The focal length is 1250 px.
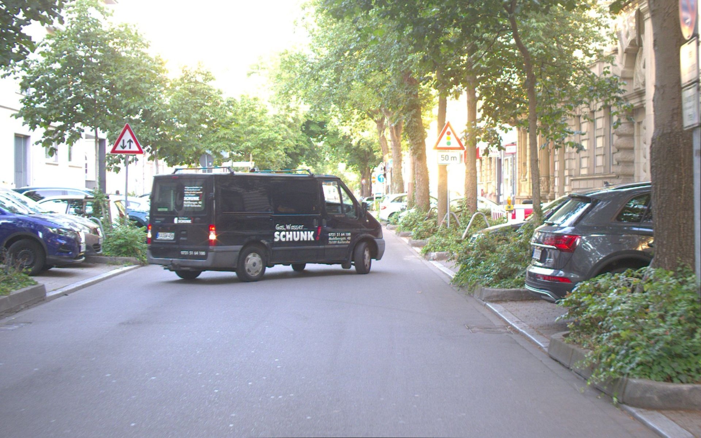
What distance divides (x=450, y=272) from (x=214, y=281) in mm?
5066

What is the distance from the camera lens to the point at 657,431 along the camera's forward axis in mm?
8375

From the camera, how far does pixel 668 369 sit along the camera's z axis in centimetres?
916

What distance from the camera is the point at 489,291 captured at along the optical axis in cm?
1879

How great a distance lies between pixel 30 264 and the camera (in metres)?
19.0

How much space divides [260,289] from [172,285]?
6.61 feet

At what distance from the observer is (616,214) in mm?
13586

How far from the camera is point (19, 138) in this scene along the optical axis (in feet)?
140

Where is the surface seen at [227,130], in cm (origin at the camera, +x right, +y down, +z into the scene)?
(-501, -348, 5209)

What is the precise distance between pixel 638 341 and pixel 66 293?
12.4 meters

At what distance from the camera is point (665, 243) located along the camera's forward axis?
1122cm

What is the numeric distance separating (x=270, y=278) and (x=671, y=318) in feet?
43.8

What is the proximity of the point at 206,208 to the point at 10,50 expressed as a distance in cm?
700

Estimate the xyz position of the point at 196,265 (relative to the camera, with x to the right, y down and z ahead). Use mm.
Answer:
(-2682, 892, 22168)

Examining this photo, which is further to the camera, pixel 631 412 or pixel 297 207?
pixel 297 207

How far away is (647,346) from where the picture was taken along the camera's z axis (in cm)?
950

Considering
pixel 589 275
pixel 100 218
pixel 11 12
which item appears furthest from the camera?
pixel 100 218

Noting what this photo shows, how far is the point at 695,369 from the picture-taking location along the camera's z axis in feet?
30.1

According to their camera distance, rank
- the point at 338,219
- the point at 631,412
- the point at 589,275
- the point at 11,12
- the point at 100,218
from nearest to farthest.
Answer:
the point at 631,412 → the point at 589,275 → the point at 11,12 → the point at 338,219 → the point at 100,218

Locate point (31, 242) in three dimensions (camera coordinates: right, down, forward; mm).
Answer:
(-5761, 496, 22785)

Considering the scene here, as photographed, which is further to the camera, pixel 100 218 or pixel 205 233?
pixel 100 218

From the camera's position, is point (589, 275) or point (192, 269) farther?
point (192, 269)

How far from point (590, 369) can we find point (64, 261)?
47.3 feet
